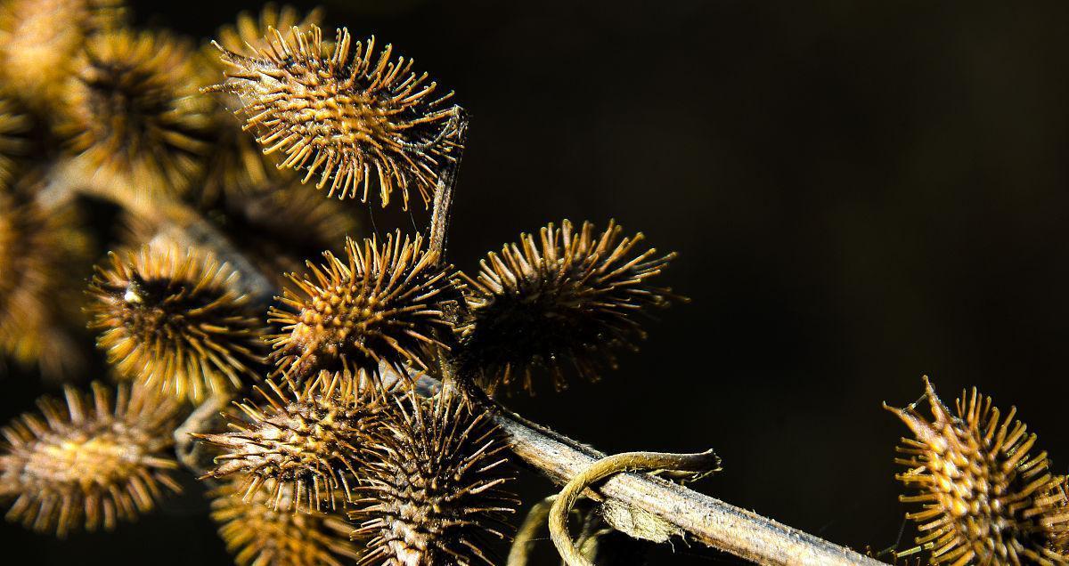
Query: What's the overall length of the spiny seed pod at column 343, row 113?
[A] 2.4 cm
[B] 3.8 cm
Result: A
Query: From where this photo was taken, how far away is the thin twig at column 447, row 186?
[A] 10.5 cm
[B] 1.8 cm
[C] 5.8 cm
[D] 3.2 cm
Result: A
Query: Measure the width of the spiny seed pod at column 343, row 113 from the image.
[A] 3.2 cm
[B] 1.5 cm
[C] 6.9 cm
Result: B
Query: How wide is the thin twig at column 447, row 186, so I know how far to open the claw? I need it in cm.
Result: 0.2 cm
Query: What's the depth of the spiny seed pod at column 343, row 113 in this frame?
[A] 9.8 cm
[B] 21.2 cm
Result: A
